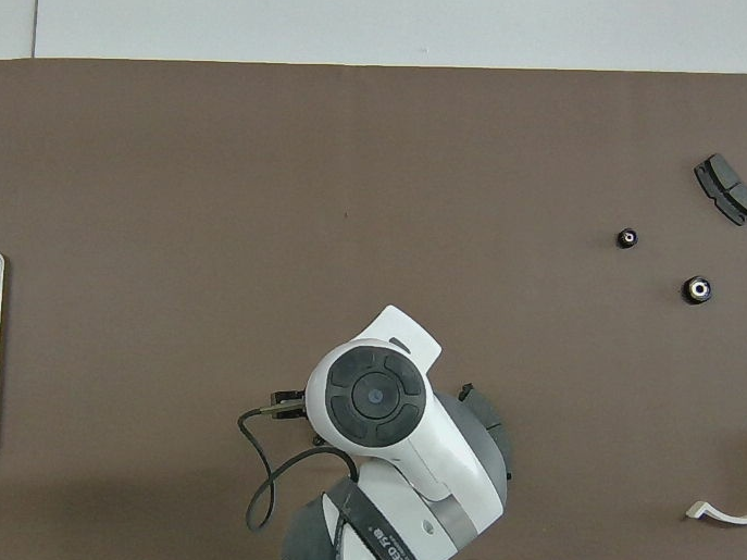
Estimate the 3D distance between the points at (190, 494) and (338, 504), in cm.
35.5
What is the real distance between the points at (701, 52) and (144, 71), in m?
0.701
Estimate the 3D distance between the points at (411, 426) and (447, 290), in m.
0.416
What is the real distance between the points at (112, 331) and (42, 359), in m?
0.087
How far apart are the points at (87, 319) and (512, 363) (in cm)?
50.8
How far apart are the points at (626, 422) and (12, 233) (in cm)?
76.5
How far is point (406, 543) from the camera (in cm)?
53.3
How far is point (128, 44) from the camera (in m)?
0.933
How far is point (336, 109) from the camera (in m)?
0.925
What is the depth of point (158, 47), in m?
0.929
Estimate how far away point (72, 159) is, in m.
0.905
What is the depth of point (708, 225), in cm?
89.9
